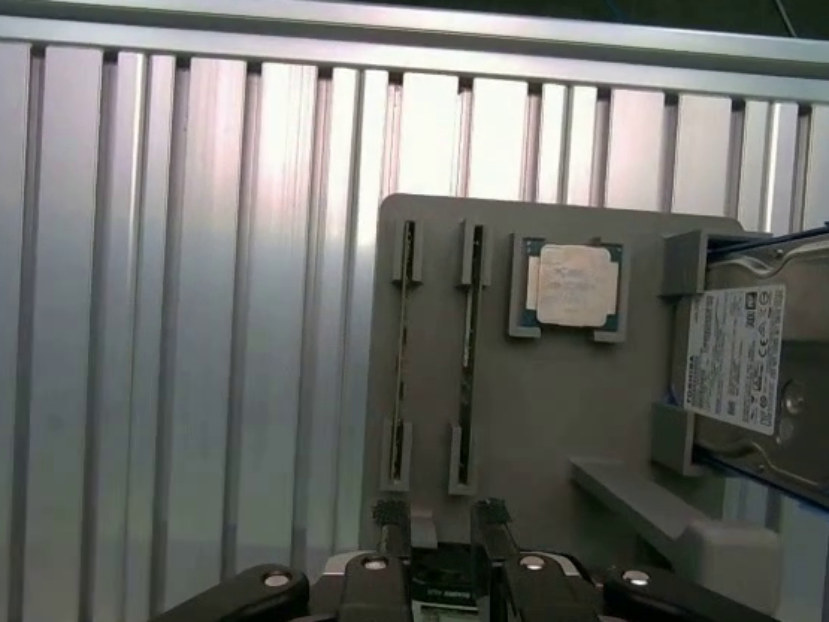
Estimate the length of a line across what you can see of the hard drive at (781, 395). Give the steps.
True size ≈ 10.3 cm
Opposite edges: (781, 239), (781, 488)
Size in pixels = 488 − 239 = 249 px
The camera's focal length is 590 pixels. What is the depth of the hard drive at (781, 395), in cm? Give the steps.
Depth = focal length × true size ÷ size in pixels = 590 × 10.3 ÷ 249 = 24.4 cm
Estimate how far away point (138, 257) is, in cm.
33.0
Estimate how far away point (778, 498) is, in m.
0.347
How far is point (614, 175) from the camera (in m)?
0.336
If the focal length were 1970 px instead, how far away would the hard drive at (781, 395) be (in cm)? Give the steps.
Depth = focal length × true size ÷ size in pixels = 1970 × 10.3 ÷ 249 = 81.5 cm
